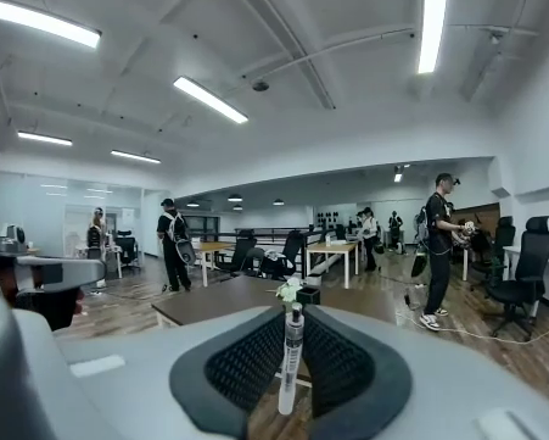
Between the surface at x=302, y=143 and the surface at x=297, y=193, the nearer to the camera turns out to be the surface at x=302, y=143.
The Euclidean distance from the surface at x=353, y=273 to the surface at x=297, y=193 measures 2.66 m.
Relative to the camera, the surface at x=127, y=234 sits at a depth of 3.89 m.
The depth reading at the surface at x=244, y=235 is 3.81 m.
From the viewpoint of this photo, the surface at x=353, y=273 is 3.62 m away.
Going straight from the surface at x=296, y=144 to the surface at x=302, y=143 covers 0.13 m.
